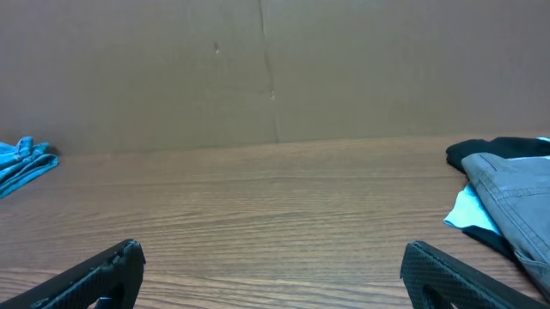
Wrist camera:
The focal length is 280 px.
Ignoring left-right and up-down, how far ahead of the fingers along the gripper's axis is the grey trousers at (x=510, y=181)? 22.2cm
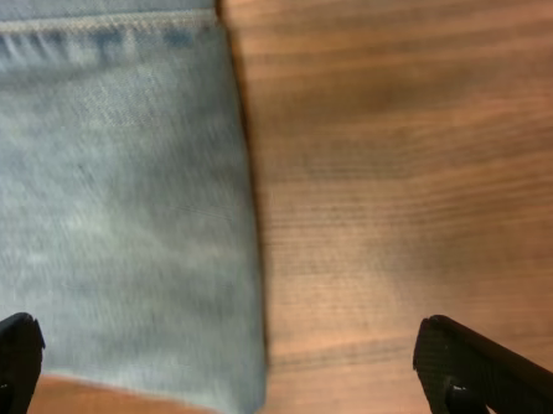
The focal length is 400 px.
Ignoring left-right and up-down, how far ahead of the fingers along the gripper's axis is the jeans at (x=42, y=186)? 9.8cm
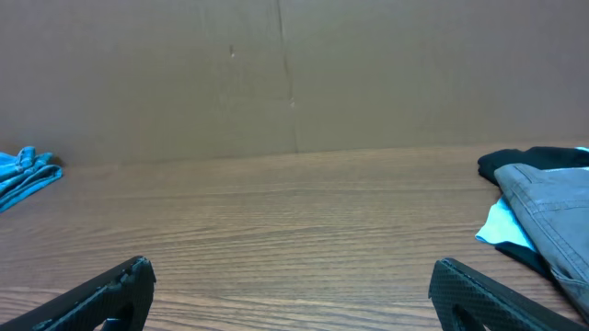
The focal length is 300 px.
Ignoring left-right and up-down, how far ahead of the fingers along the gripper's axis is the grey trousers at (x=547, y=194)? 22.2cm
